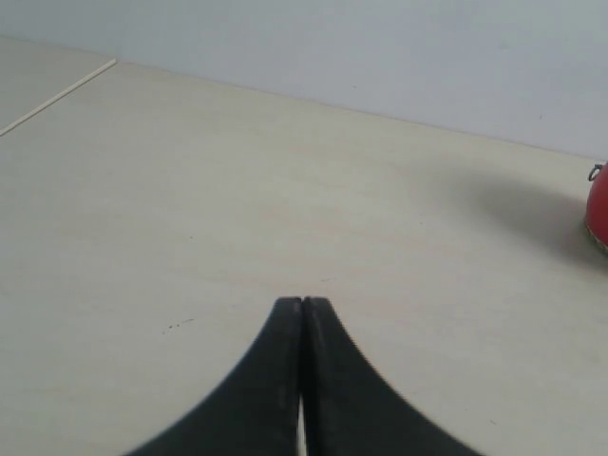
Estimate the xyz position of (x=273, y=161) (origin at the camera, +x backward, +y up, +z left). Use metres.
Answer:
(-0.528, 0.050, 0.033)

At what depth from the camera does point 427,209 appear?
0.497 meters

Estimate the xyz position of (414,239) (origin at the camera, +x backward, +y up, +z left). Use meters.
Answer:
(-0.450, -0.032, -0.108)

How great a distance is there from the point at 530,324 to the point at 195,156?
0.362 meters

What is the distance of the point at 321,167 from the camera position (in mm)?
535

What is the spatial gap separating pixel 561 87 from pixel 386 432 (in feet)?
2.231

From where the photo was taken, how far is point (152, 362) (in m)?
0.302

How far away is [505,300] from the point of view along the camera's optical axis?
0.399 m

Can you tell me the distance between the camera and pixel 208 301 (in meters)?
0.349

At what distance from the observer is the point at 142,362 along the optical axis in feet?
0.988

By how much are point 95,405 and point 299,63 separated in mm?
504

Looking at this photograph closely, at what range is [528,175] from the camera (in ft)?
1.949

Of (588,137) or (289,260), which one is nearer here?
(289,260)

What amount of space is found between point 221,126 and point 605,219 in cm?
42.6

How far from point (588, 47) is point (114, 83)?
24.19 inches

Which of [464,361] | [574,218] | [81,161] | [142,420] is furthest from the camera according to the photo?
[574,218]

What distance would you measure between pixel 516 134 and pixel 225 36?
0.431 metres

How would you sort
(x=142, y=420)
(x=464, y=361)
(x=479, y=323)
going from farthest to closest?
(x=479, y=323), (x=464, y=361), (x=142, y=420)

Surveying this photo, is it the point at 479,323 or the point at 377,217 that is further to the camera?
the point at 377,217

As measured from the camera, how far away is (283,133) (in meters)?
0.588

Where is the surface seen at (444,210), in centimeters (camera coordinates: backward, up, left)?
(-49.9, -0.4, -15.1)

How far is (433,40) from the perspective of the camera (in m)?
0.611

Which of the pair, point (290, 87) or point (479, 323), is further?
point (290, 87)
